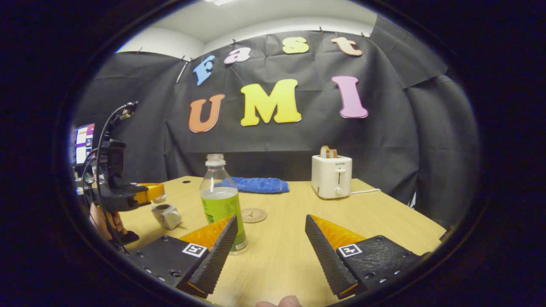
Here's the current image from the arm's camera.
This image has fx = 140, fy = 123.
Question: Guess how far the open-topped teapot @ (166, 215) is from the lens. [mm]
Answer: Roughly 221 millimeters from the viewpoint.

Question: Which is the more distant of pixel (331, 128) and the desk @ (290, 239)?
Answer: Pixel (331, 128) is the farther one.

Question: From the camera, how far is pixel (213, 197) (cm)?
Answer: Close to 16.5 centimeters.

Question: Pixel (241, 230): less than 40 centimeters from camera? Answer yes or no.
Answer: yes

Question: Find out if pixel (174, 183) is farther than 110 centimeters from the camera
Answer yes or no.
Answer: no

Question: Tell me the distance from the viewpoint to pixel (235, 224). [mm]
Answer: Looks like 125 millimeters.

